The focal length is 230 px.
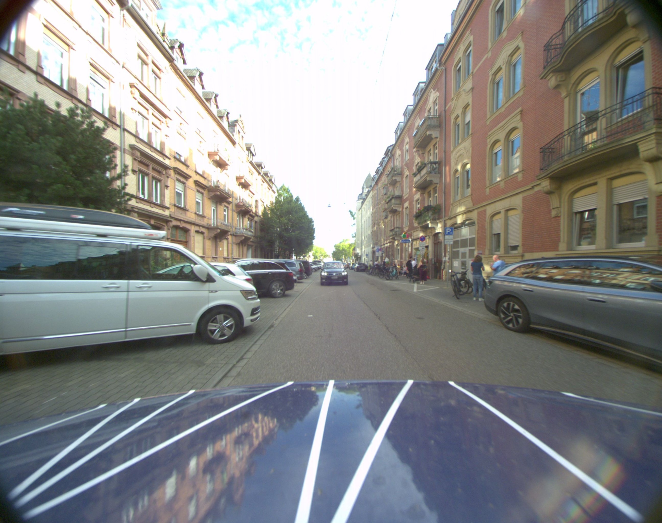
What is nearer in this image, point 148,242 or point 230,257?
point 148,242

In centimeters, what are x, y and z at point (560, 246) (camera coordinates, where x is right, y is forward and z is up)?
(802, 818, 63)

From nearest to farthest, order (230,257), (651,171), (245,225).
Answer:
(651,171)
(230,257)
(245,225)

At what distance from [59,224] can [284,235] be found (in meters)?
30.3

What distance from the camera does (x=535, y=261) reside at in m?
9.13

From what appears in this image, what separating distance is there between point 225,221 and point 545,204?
27634 mm

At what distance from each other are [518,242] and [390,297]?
6146mm

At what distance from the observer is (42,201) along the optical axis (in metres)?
6.56

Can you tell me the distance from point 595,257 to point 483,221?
5882 mm

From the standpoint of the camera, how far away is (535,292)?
431cm

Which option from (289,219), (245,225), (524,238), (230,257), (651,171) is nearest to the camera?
(651,171)

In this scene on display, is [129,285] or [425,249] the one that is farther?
[425,249]

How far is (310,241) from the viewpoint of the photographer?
38396 mm

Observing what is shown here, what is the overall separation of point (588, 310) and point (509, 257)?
875cm

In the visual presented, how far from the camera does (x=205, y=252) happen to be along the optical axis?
2193 cm

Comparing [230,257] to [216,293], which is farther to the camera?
[230,257]

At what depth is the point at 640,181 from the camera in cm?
618

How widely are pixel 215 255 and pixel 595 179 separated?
26.5 meters

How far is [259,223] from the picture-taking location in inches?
1503

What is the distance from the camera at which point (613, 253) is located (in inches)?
266

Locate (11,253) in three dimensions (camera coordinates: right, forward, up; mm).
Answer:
(-4174, 3027, 136)

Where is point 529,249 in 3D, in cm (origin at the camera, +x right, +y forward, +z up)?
(813, 958, 61)

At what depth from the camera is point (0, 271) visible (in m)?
2.97
